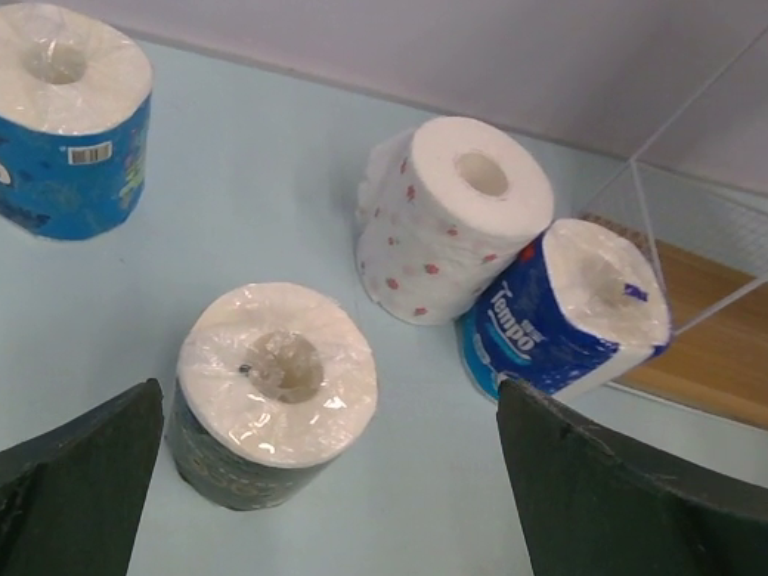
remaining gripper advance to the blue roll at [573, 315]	15 centimeters
